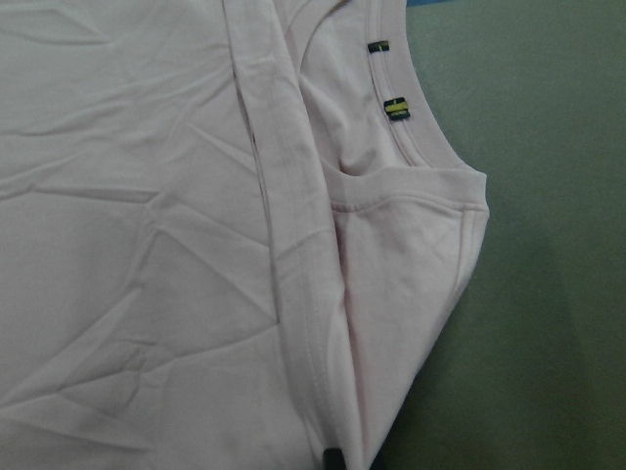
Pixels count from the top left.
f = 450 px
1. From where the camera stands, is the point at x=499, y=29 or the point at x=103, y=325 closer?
point at x=103, y=325
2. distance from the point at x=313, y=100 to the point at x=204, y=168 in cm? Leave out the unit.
7.9
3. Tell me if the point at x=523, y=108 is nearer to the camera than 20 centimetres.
No
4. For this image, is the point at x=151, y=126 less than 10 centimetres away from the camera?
No
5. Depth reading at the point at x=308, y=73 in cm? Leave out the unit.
28.8
